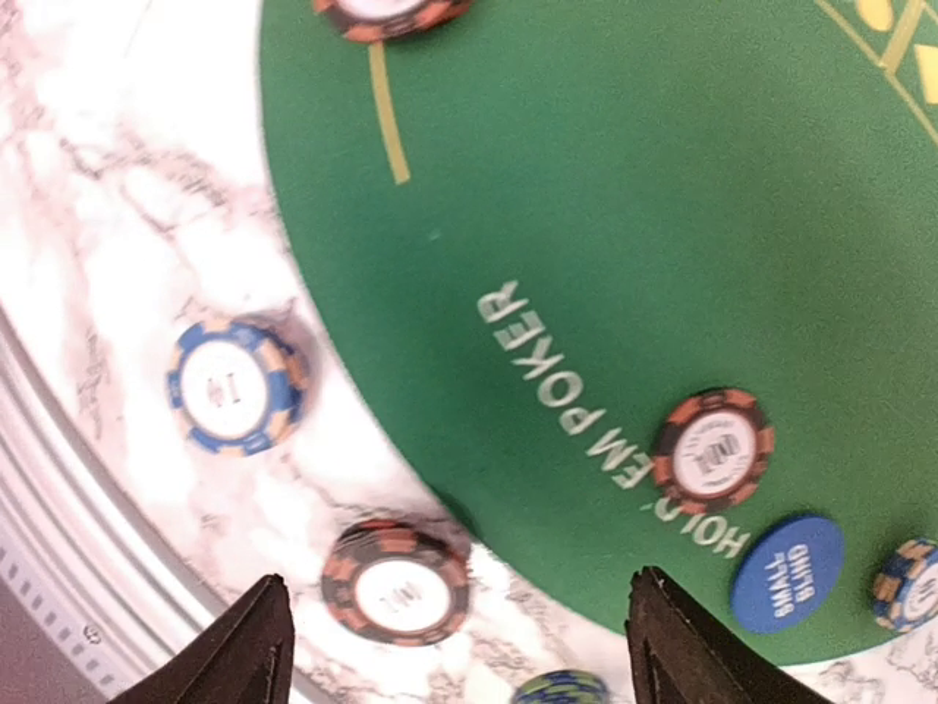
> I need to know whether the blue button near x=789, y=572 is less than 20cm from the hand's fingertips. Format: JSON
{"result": true}
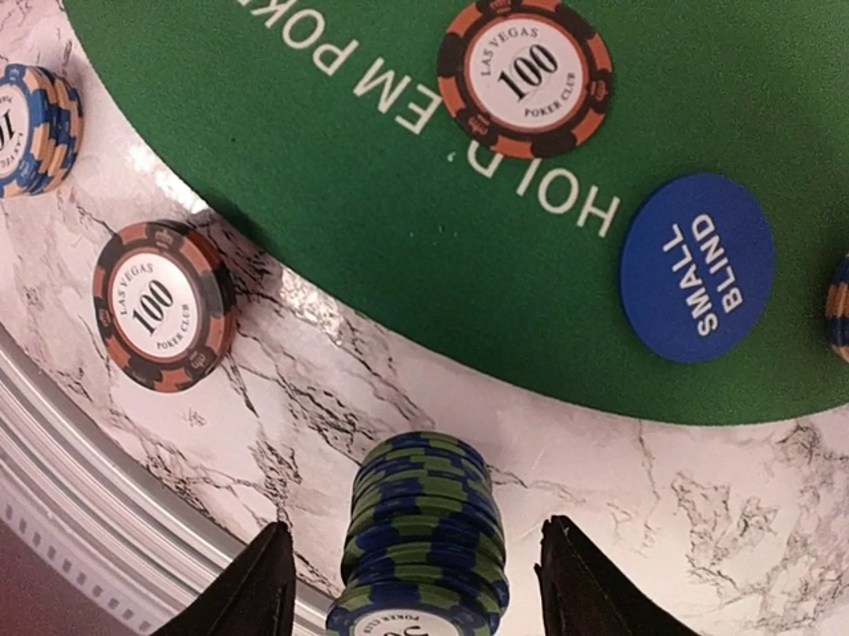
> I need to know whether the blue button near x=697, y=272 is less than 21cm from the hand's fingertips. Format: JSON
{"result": true}
